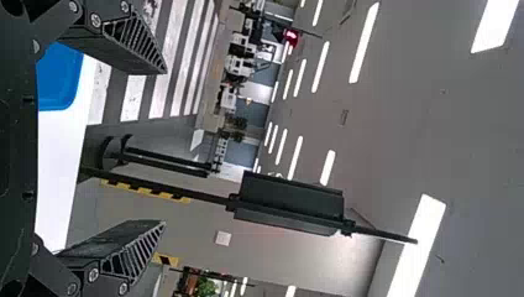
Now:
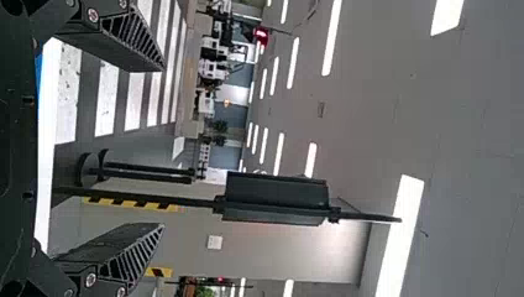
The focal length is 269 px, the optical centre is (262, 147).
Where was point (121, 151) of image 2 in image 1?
[143, 138]
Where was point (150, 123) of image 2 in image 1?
[173, 113]
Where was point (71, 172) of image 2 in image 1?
[94, 153]
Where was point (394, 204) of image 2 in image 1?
[411, 224]
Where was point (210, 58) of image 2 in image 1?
[238, 55]
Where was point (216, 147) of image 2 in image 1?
[234, 143]
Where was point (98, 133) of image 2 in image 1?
[123, 118]
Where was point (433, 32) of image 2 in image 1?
[473, 50]
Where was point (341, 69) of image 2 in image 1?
[370, 79]
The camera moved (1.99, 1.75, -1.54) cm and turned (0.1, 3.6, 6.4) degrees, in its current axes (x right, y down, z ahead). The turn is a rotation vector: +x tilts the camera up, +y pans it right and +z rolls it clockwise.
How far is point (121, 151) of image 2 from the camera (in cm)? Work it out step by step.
In image 1: (143, 138)
Lens distortion: small
Without the rotation = (143, 138) rotated by (-0.1, -3.6, -6.4) degrees = (122, 153)
Disparity in y = 153 - 151 = 2 px, too small to triangulate
Estimated depth ≈ 301.4 cm
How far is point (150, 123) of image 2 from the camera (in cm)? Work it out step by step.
In image 1: (173, 113)
Lens distortion: small
Without the rotation = (173, 113) rotated by (-0.1, -3.6, -6.4) degrees = (151, 124)
Disparity in x = 151 - 150 = 1 px, too small to triangulate
Estimated depth ≈ 405.7 cm
